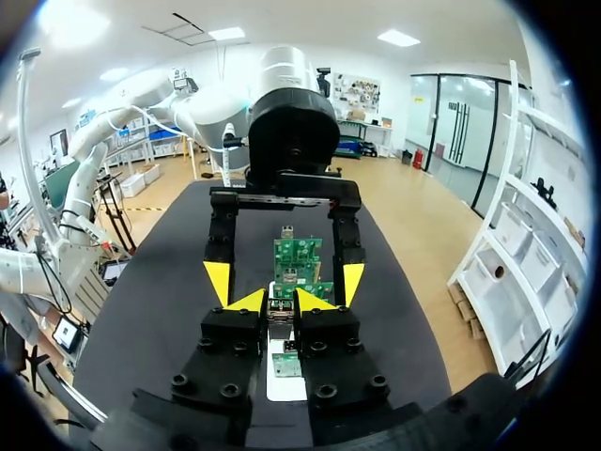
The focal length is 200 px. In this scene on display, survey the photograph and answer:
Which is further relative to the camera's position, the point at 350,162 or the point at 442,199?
the point at 350,162

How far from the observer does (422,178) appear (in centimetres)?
307.8

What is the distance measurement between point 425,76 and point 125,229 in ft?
18.989

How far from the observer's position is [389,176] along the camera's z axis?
9.946 feet

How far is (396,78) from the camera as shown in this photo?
129.54 inches

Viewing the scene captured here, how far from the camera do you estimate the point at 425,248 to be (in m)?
1.525

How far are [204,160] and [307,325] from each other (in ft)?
13.130

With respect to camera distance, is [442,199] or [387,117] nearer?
[442,199]

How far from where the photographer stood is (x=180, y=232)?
504 mm

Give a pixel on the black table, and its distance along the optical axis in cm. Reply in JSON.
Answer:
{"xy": [160, 310], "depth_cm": 29.6}

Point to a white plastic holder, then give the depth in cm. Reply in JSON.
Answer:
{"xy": [274, 388], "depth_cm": 20.2}

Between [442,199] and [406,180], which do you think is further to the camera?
[406,180]

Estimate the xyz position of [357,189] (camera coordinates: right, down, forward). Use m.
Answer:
(0.064, -0.028, 0.175)

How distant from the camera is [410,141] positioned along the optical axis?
3989 mm

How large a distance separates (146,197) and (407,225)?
3.376 metres

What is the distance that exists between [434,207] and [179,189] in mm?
3599

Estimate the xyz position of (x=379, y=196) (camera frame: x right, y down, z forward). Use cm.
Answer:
(117.8, -29.1, 235.9)

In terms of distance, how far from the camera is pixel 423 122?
11.146 feet

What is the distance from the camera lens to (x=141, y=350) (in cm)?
21.4

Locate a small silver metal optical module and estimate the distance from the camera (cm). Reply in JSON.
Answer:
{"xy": [280, 324], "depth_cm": 10.4}
